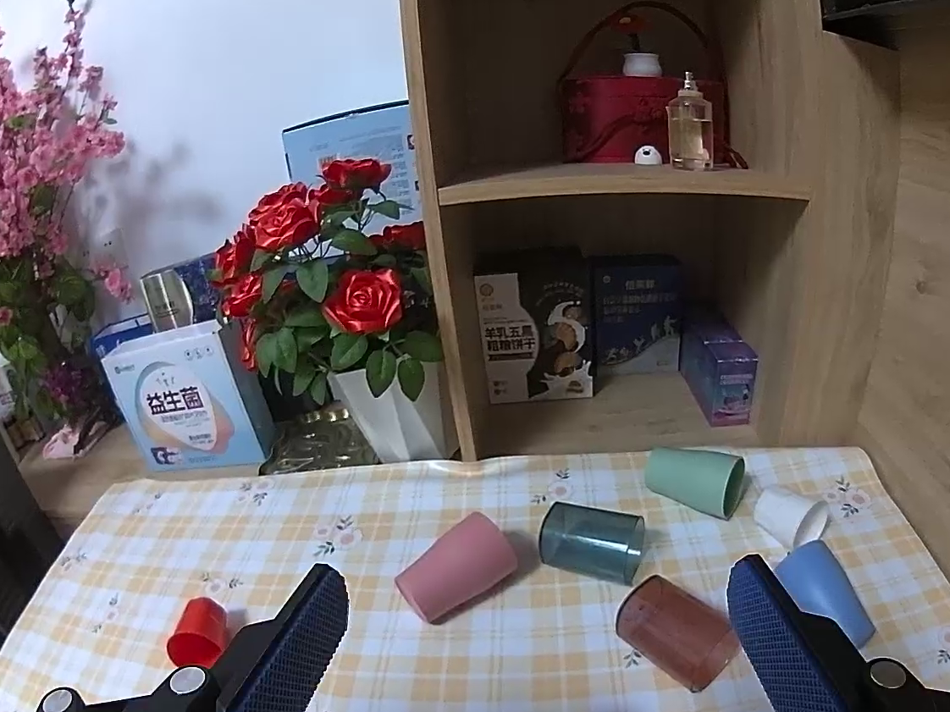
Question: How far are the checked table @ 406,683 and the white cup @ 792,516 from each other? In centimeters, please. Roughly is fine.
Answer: About 42 cm

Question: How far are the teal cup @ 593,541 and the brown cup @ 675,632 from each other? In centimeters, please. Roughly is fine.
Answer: About 13 cm

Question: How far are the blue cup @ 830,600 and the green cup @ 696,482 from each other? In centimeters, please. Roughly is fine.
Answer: About 21 cm

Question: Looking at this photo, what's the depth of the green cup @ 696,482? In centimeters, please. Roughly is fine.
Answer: About 56 cm

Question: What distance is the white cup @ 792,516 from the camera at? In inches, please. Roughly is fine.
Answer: About 20 in

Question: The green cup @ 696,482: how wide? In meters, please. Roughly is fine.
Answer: About 0.07 m

